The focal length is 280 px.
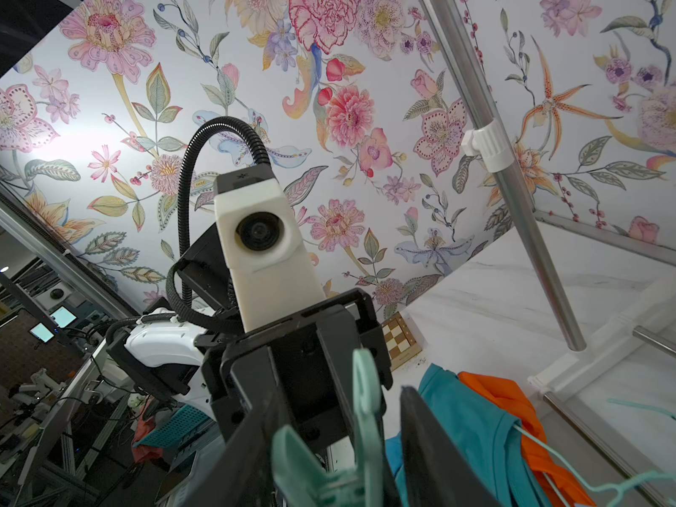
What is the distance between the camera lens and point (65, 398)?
2.233 ft

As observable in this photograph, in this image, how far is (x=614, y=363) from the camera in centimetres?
43.1

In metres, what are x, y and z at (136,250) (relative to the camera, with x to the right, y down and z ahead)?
(-0.512, -0.008, 0.719)

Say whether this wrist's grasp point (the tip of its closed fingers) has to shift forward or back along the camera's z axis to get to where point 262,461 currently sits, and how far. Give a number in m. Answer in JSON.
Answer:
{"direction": "back", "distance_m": 0.019}

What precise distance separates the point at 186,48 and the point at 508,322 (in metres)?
0.865

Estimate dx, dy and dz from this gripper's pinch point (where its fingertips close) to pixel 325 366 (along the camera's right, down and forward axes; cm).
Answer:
(-0.7, 0.7, 5.1)

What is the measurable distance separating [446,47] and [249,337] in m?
0.312

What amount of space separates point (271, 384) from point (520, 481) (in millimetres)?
340

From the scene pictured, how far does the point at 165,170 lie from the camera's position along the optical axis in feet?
2.192

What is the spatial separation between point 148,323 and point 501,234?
2.988ft

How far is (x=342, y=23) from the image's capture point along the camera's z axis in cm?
62.0

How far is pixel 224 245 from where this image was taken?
0.120 metres

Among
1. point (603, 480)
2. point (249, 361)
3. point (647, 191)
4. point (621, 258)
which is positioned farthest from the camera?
point (621, 258)

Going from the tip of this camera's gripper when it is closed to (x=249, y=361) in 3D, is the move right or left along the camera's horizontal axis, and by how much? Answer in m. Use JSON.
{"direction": "left", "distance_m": 0.041}

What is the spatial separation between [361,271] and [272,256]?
721 mm

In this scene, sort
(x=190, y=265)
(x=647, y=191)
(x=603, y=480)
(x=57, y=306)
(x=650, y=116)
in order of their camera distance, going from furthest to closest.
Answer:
(x=57, y=306) > (x=647, y=191) > (x=650, y=116) > (x=603, y=480) > (x=190, y=265)

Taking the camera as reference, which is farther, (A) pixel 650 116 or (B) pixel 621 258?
(B) pixel 621 258

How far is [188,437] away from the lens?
3.330 feet

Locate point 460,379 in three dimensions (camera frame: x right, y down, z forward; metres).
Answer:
(0.190, 0.181, 0.446)

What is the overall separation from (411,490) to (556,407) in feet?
1.536

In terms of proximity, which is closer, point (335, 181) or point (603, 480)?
point (603, 480)

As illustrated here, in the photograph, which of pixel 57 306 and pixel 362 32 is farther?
pixel 57 306

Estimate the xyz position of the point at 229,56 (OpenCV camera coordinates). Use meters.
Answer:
(-0.240, -0.405, 0.609)

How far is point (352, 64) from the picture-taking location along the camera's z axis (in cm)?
65.0

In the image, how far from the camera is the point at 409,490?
0.082m

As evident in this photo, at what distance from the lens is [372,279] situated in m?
0.856

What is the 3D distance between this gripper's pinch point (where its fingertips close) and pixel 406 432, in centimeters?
2.3
